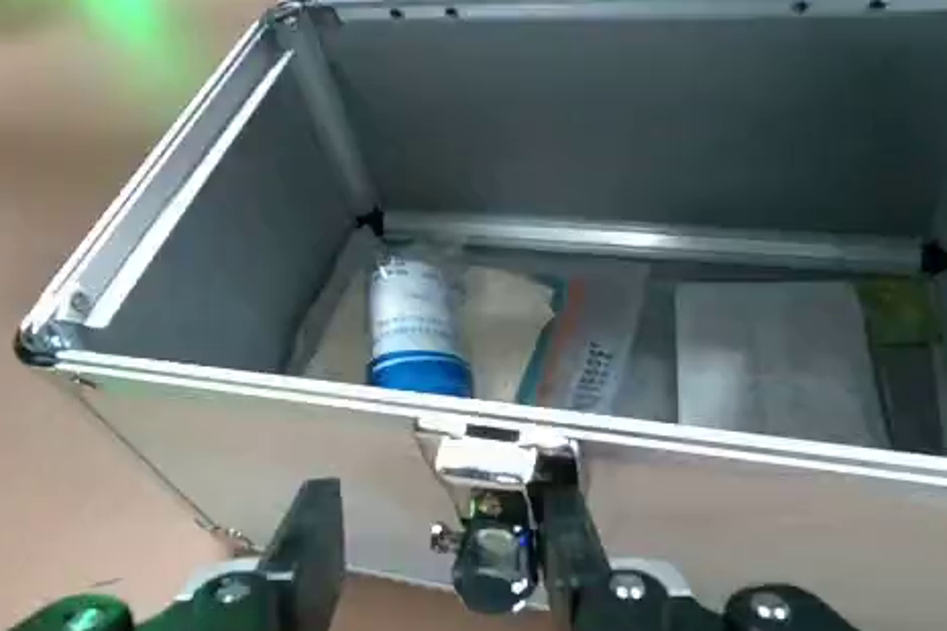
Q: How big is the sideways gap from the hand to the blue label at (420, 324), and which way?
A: left: 1.5 centimetres
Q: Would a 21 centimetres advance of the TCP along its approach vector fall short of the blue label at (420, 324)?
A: no
